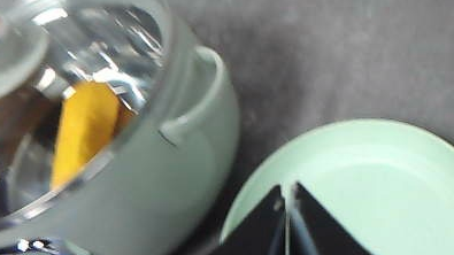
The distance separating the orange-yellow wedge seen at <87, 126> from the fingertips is 13.4 inches.
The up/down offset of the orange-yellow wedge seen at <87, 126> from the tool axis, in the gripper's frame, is 4.2 inches down.
